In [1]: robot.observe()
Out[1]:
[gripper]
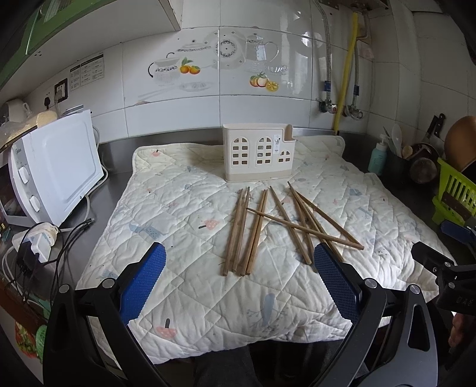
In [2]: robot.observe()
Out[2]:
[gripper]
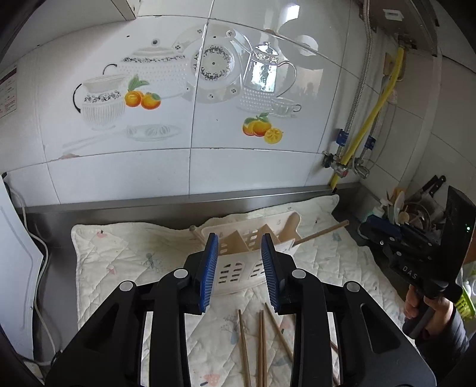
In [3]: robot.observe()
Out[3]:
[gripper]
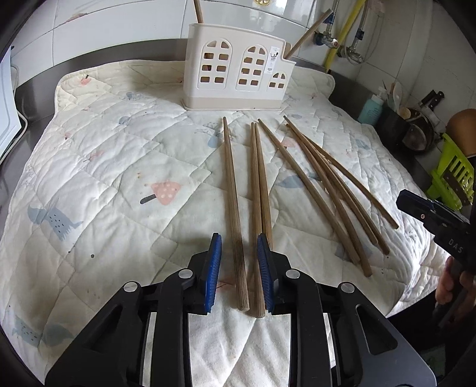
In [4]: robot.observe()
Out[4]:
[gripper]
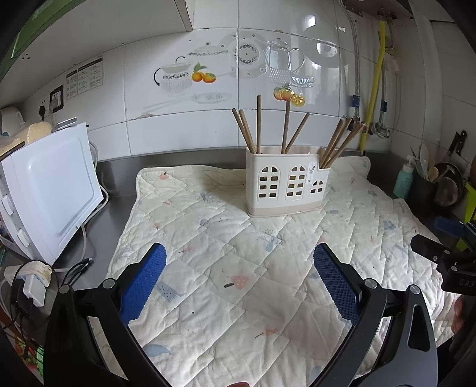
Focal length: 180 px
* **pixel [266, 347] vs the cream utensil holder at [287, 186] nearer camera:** pixel [266, 347]
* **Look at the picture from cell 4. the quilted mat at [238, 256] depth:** 0.300 m
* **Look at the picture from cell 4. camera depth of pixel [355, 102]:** 0.459 m
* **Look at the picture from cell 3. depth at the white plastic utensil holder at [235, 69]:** 0.236 m
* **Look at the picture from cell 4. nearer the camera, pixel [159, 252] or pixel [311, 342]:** pixel [159, 252]
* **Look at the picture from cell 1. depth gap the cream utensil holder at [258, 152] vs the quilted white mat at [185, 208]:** 0.076 m
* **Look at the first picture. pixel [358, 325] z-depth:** 0.041 m
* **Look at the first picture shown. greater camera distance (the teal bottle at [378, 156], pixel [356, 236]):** the teal bottle at [378, 156]
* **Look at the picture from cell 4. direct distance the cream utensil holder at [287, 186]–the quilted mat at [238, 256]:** 0.179 m
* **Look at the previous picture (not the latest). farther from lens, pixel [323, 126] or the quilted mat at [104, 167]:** pixel [323, 126]
